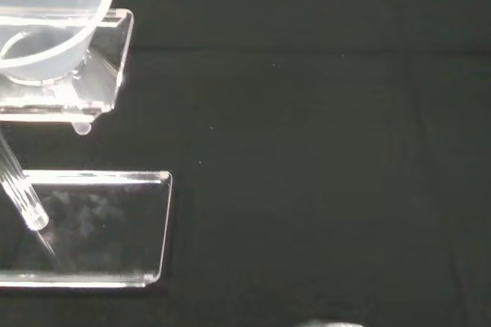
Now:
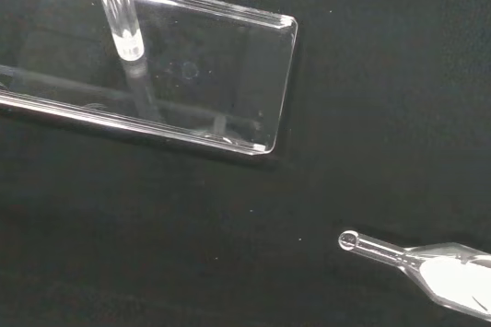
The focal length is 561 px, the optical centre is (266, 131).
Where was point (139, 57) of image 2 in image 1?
[45, 225]
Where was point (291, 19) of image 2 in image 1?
[167, 173]
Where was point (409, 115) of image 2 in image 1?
[269, 227]
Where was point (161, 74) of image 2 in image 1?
[64, 235]
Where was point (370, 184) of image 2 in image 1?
[244, 288]
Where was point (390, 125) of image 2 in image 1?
[254, 238]
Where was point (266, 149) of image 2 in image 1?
[154, 278]
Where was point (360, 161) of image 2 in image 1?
[233, 272]
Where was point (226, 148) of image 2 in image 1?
[121, 285]
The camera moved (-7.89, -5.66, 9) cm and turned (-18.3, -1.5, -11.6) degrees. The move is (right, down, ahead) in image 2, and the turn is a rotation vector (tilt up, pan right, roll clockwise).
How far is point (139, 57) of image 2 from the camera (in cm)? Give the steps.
Match in image 1: (45, 225)
Lens distortion: small
With the camera's turn undone = (45, 225) rotated by (18.3, 1.5, 11.6) degrees = (64, 0)
Disparity in x = 64 − 139 = -75 px
Pixels from centre = 64 − 266 = -202 px
Depth = (focal length × move right − pixels from centre × move ahead) / disparity = (561 × (-7.89) − (-202) × 9) / (-75) = (-4426.29 − (-1818)) / (-75) = -2608.29 / (-75) = 34.8 cm
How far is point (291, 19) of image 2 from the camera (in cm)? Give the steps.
Match in image 1: (167, 173)
Lens distortion: small
With the camera's turn undone = (167, 173) rotated by (18.3, 1.5, 11.6) degrees = (191, -28)
Disparity in x = 191 − 291 = -100 px
Pixels from centre = 191 − 266 = -75 px
Depth = (focal length × move right − pixels from centre × move ahead) / disparity = (561 × (-7.89) − (-75) × 9) / (-100) = (-4426.29 − (-675)) / (-100) = -3751.29 / (-100) = 37.5 cm
